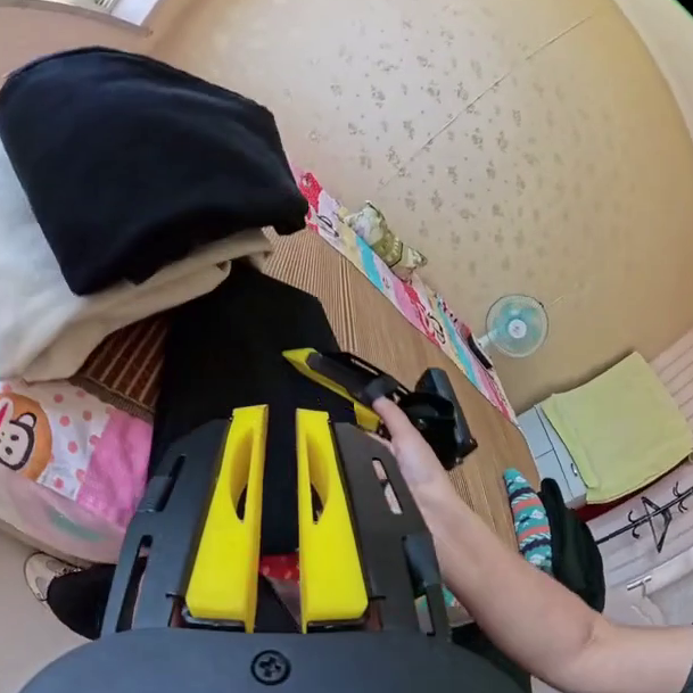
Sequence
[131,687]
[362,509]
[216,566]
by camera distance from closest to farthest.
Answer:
[131,687]
[216,566]
[362,509]

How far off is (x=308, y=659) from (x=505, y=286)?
2180mm

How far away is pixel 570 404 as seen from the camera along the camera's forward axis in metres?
2.189

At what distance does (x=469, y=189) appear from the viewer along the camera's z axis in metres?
1.607

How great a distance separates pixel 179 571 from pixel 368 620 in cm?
4.4

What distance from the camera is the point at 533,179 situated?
5.087ft

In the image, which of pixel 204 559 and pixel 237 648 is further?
pixel 204 559

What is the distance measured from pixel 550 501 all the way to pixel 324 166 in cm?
168.1

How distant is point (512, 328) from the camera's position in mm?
1759

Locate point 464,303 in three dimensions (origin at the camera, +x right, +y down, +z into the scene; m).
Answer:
(0.738, -0.286, 1.987)

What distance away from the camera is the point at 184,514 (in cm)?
6.6

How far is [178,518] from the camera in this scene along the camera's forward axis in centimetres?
6.5

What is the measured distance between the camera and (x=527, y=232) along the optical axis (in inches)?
67.99

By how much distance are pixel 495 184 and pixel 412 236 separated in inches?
21.70

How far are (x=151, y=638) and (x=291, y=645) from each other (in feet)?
0.085

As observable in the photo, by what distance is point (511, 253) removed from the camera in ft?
5.911

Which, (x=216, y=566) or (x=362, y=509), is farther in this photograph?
(x=362, y=509)

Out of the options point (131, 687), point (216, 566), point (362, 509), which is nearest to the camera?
point (131, 687)

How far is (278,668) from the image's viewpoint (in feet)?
0.119

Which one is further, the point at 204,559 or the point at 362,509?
the point at 362,509

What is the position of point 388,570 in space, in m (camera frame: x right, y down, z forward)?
(0.012, 0.050, 0.062)

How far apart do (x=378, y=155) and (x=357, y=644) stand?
5.852ft

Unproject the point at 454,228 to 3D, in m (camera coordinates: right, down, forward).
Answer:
(0.605, -0.663, 1.731)
